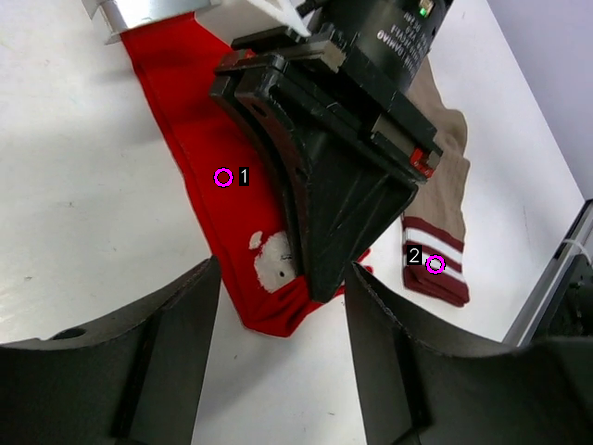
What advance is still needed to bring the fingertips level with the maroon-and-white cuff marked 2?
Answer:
80 millimeters.
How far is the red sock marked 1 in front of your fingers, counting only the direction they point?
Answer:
69 millimeters.
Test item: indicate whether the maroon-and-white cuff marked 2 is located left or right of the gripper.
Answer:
Right.
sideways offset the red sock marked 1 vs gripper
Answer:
Left: 35 millimeters.
